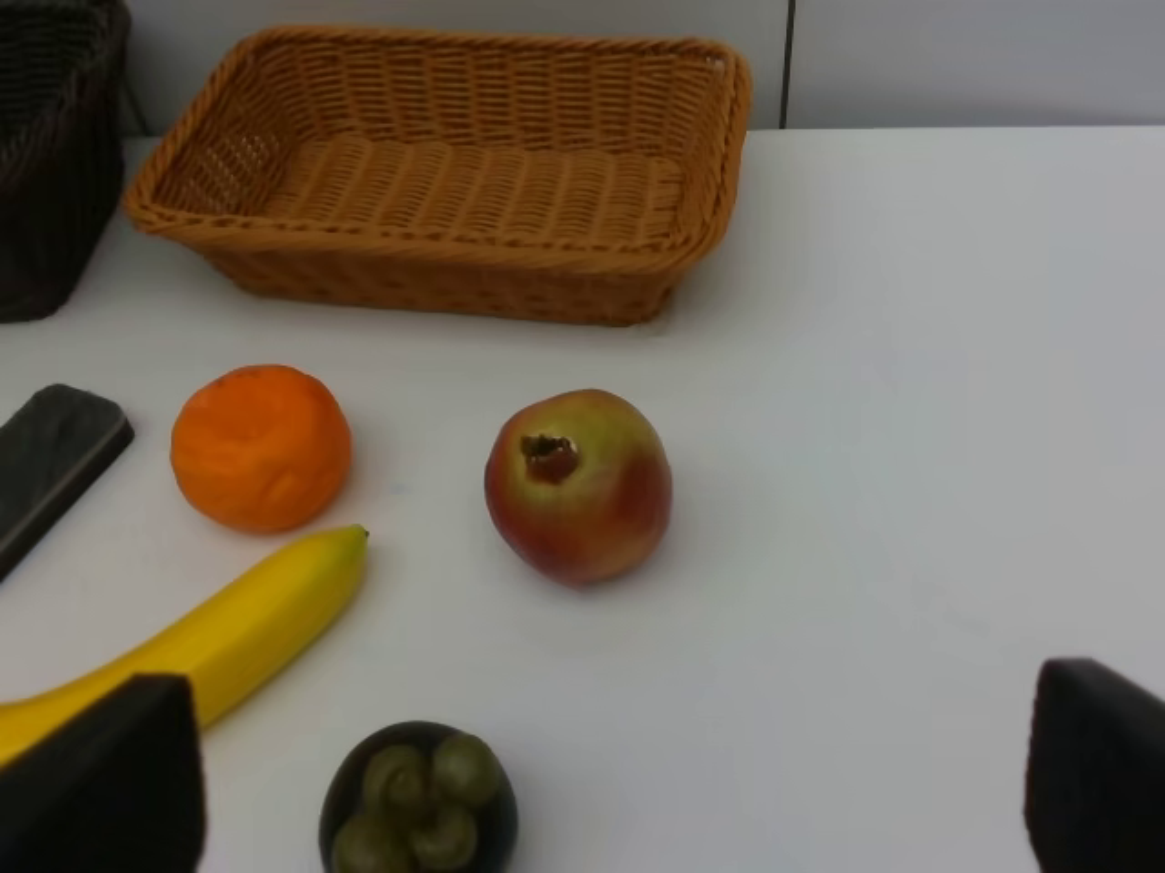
the apple span across:
7.0 centimetres.
the apple depth (from camera):
39.7 centimetres.
